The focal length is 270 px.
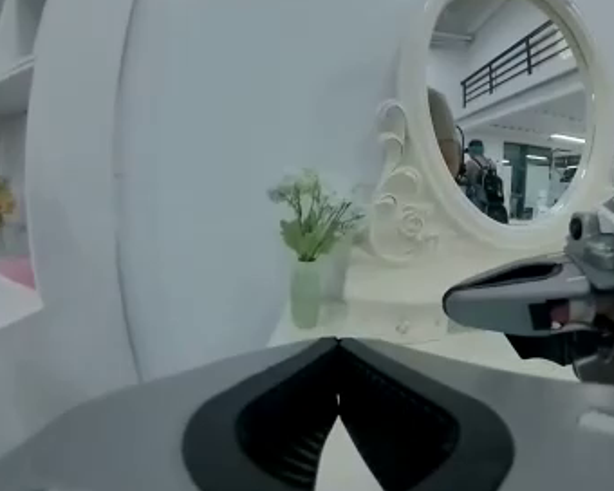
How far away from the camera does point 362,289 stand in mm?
448

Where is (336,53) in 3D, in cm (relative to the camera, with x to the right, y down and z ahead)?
(5.8, -41.8, 50.2)

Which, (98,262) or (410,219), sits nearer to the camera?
(410,219)

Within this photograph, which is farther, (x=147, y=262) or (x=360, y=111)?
(x=147, y=262)

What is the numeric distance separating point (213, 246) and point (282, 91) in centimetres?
39.6

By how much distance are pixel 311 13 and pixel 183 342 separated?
0.907 meters

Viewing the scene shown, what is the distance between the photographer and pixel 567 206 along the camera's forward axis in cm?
45.2

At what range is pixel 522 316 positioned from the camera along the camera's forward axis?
155 mm

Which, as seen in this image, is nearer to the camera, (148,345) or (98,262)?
(98,262)

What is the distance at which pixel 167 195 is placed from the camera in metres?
0.642

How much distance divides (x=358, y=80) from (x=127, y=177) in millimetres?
631

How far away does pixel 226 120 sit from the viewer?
577 mm

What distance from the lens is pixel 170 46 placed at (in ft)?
1.824

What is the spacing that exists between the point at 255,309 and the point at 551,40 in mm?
1038

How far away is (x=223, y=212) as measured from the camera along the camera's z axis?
62.8 centimetres

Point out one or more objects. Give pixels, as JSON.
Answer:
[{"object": "ornate oval mirror", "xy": [508, 120]}]

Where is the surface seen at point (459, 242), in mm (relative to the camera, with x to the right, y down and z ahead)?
(315, 0, 513)

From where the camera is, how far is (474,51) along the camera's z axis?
477mm
